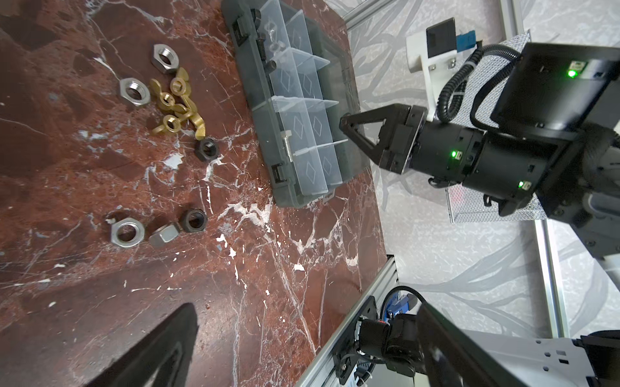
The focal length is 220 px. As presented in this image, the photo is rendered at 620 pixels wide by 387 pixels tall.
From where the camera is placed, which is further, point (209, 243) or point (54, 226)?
point (209, 243)

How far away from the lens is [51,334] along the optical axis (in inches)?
6.33

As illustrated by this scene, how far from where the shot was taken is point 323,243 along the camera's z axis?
0.436 meters

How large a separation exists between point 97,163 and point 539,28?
2.634ft

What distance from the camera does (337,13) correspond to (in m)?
0.627

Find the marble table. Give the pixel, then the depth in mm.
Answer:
(168, 302), 220 mm

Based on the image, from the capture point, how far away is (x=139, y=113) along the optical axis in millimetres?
220

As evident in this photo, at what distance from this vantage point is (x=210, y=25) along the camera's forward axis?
0.967 feet

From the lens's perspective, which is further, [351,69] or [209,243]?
[351,69]

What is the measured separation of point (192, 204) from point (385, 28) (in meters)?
0.712

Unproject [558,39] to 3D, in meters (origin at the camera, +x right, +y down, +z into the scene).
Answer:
(0.527, -0.303, 0.459)

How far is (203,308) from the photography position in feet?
0.806

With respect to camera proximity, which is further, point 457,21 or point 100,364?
point 457,21

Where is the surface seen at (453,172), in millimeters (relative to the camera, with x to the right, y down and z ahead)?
(149, -20, 223)

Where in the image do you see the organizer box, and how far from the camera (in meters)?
[265, 134], 0.320 meters

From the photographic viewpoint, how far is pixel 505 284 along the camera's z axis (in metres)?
0.574

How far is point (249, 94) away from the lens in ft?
1.048

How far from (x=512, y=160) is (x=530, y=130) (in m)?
0.029

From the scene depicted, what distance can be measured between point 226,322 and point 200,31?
0.347 m
